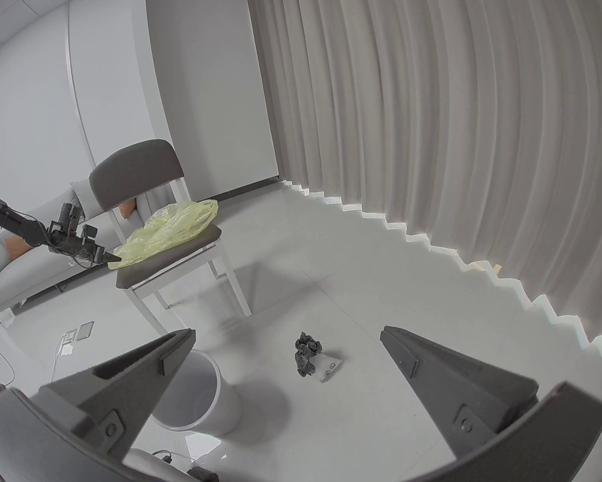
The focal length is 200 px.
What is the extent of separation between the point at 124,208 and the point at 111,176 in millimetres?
752

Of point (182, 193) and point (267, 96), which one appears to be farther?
point (267, 96)

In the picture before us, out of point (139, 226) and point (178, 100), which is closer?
point (139, 226)

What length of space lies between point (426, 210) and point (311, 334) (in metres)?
0.921

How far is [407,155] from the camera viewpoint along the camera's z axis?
3.416 ft

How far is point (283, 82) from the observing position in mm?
1597

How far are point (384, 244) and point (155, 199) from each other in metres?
1.632

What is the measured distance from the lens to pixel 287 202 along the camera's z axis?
1924mm

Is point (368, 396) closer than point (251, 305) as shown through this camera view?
Yes

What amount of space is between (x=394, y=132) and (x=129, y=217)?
6.091 ft

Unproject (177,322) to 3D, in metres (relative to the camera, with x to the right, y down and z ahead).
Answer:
(-0.602, 0.409, 0.844)

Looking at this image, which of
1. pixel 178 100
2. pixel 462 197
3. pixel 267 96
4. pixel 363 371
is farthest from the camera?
pixel 267 96

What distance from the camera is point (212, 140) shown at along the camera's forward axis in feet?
6.223

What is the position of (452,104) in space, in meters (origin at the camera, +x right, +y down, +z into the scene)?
(0.676, -0.578, 0.643)

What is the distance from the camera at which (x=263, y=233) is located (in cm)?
147.3

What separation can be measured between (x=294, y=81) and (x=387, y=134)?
105.4 cm

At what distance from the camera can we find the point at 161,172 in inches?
27.79

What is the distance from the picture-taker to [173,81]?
142.5 centimetres

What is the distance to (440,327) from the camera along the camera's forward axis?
66.9 centimetres

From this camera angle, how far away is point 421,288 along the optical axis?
0.854m

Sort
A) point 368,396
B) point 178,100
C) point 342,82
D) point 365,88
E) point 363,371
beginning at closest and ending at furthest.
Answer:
point 368,396, point 363,371, point 365,88, point 342,82, point 178,100

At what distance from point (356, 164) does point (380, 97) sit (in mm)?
509

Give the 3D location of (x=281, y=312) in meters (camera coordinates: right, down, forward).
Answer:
(-0.083, 0.317, 0.861)
